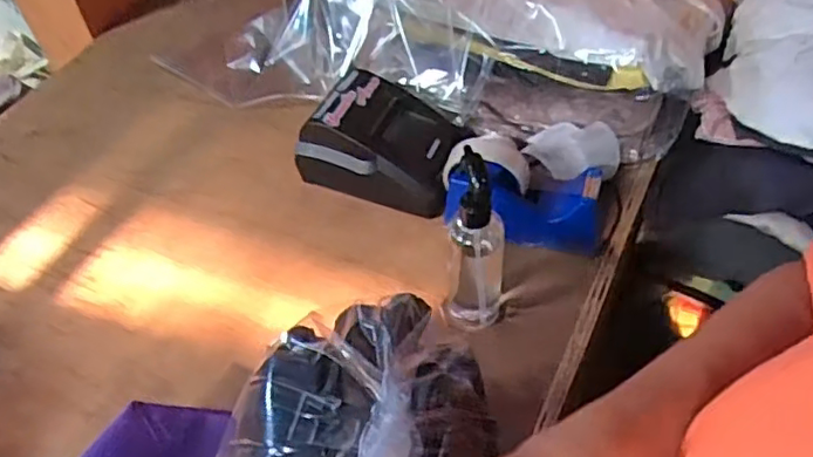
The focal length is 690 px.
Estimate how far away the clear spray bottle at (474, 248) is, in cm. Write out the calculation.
Endpoints: (477, 153), (472, 329)
Actual span ≈ 15.7 cm
Apparent span = √((477 - 472)² + (329 - 153)²) = 176 px
Distance = focal length · actual span / apparent span = 690 · 15.7 / 176 = 61.6 cm
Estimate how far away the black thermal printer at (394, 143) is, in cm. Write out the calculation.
Endpoints: (298, 134), (445, 193)
Actual span ≈ 18.1 cm
Apparent span = √((445 - 298)² + (193 - 134)²) = 158 px
Distance = focal length · actual span / apparent span = 690 · 18.1 / 158 = 79.0 cm
